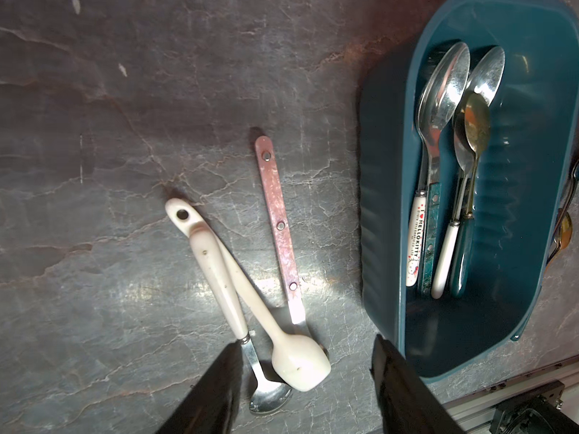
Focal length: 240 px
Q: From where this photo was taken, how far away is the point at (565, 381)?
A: That's 449 millimetres.
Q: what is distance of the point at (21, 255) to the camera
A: About 143 millimetres.
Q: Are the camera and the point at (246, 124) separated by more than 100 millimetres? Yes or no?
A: yes
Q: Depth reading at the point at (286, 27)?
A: That's 154 millimetres.
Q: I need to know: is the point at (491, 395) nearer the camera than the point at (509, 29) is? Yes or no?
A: no
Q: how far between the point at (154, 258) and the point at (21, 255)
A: 62 millimetres
